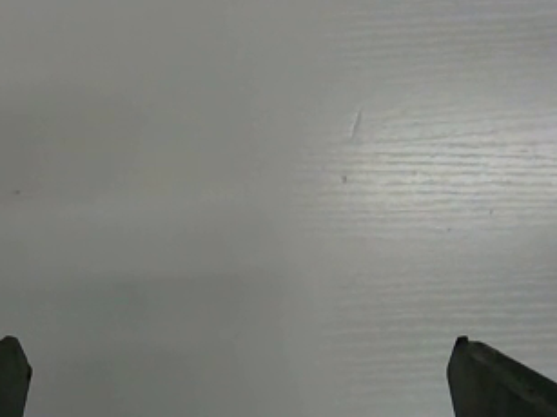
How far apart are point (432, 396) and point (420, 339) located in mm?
23

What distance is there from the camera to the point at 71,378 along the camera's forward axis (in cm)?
25.9

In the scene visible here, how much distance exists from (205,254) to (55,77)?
0.271 ft

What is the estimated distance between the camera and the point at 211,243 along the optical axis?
262 millimetres

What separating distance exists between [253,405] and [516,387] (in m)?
0.17

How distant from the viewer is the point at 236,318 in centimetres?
26.3

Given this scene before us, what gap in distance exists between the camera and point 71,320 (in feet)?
0.85

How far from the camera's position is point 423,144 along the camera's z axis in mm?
266

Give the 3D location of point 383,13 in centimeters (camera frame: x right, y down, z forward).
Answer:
(3.8, -7.0, 26.3)

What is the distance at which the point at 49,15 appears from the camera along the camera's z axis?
0.25 meters

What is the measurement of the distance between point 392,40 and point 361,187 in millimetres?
54

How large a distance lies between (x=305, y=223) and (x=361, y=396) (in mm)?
70

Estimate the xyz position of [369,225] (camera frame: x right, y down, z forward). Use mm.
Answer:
(34, 7, 266)

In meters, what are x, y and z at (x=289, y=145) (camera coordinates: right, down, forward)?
(0.004, -0.022, 0.262)

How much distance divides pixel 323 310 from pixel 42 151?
0.387 feet

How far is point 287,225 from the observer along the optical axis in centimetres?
26.3

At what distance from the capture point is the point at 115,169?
258 millimetres

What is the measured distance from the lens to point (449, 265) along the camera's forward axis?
26.9 centimetres
